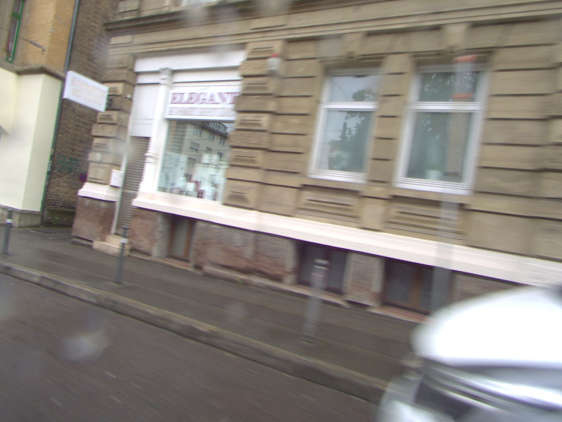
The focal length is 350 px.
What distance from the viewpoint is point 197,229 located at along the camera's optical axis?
298 inches

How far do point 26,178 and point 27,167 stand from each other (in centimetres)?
32

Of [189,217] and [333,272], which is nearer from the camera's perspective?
[333,272]

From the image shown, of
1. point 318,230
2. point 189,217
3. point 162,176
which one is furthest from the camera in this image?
point 162,176

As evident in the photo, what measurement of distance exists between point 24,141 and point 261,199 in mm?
8763

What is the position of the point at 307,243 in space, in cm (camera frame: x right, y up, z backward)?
(50, -59, -657)

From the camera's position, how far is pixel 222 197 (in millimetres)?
7138

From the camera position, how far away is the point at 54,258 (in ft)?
23.8

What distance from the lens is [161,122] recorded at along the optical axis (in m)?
8.39

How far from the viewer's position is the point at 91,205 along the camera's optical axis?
8.87 m

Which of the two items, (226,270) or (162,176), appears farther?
(162,176)

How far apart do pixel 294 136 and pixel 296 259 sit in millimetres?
2225

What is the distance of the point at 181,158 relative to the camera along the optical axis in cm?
864

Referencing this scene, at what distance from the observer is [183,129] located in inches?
359

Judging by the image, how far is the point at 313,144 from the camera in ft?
21.6

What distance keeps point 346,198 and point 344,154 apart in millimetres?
935

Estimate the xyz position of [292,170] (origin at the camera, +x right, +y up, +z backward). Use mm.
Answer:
(218, 720, -6474)

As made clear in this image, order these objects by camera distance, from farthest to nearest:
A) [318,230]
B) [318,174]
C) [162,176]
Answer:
[162,176] → [318,174] → [318,230]

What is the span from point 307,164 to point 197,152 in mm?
4311

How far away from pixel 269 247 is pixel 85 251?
495cm

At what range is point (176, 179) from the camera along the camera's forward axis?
8577 mm

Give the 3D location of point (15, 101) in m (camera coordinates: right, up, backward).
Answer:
(-8.44, 3.35, -11.37)

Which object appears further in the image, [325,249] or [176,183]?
[176,183]
